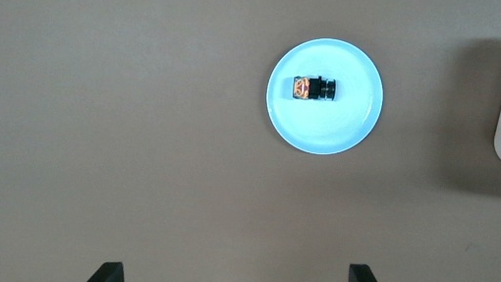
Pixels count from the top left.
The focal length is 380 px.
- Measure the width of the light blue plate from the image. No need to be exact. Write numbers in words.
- nineteen centimetres
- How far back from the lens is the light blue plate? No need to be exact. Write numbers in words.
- sixty-three centimetres
